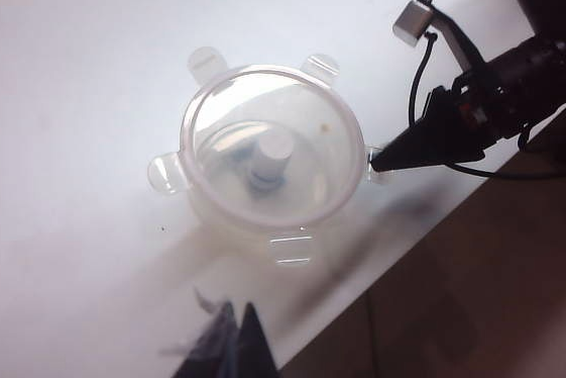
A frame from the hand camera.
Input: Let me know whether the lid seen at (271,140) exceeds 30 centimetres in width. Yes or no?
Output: No.
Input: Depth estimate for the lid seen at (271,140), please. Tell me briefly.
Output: Depth: 40.0 centimetres.
